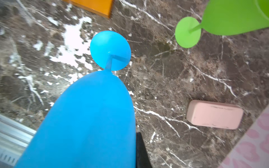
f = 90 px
> I need the width of the pink case located at (214, 114). A rough figure will do.
7 centimetres
> The pink case located at (214, 114) — depth? A rough figure will do.
28 centimetres
> What's your best estimate of how long the pink case located at (214, 114) is? A rough figure will do.
17 centimetres
